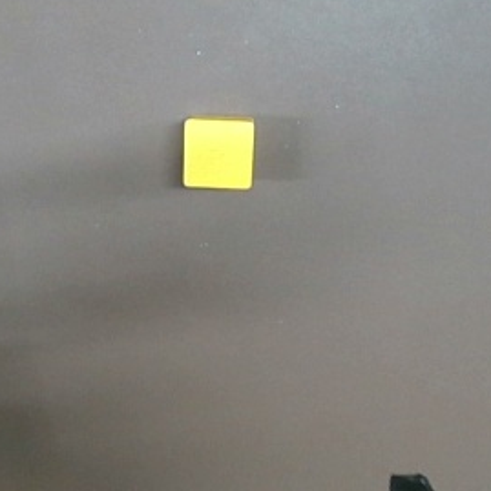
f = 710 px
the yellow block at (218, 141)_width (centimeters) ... 5
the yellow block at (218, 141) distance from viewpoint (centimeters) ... 52
